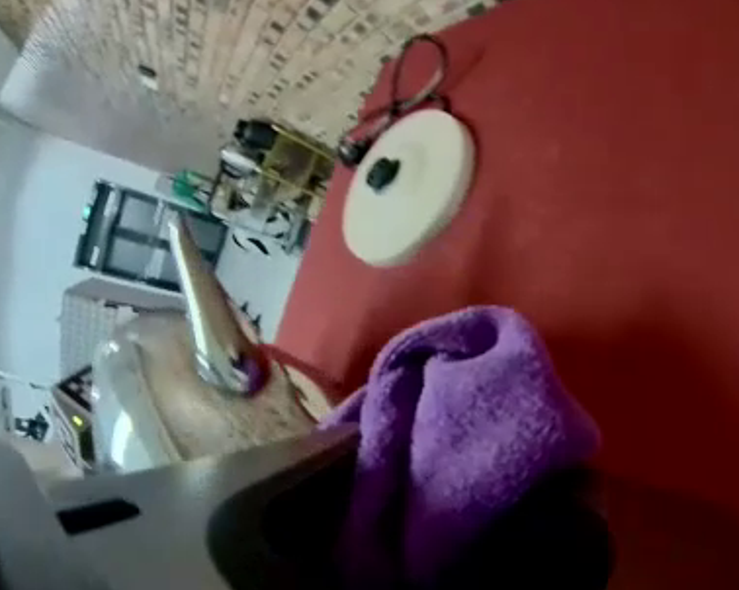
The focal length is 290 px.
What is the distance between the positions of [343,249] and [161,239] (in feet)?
20.028

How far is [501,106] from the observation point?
0.191 m

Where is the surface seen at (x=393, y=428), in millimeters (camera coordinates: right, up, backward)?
(7, -42, -88)

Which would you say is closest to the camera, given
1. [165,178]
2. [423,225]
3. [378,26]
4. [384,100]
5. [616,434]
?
[616,434]

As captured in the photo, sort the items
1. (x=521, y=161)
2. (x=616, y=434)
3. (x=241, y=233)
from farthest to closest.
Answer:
(x=241, y=233) → (x=521, y=161) → (x=616, y=434)

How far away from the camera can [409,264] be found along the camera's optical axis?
238 millimetres

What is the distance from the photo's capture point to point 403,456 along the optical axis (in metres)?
0.087

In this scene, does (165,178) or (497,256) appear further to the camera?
(165,178)

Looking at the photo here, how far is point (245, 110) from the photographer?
1.312 m

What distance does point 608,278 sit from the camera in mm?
114

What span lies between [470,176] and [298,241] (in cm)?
232.5

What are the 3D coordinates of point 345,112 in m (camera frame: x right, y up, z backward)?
(-0.115, 0.720, -1.057)

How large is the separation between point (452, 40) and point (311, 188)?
137.5cm

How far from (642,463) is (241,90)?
1569 millimetres

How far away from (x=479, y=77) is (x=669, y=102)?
0.172m

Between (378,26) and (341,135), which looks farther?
(341,135)

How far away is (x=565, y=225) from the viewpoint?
5.43 inches

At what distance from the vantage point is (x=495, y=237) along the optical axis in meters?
0.176

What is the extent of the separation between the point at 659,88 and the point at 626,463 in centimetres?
20.3

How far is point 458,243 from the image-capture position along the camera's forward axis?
0.658 ft

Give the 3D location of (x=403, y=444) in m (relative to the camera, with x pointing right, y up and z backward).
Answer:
(0.010, -0.047, -0.087)

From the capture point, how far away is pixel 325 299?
343 millimetres

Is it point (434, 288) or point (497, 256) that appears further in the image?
point (434, 288)
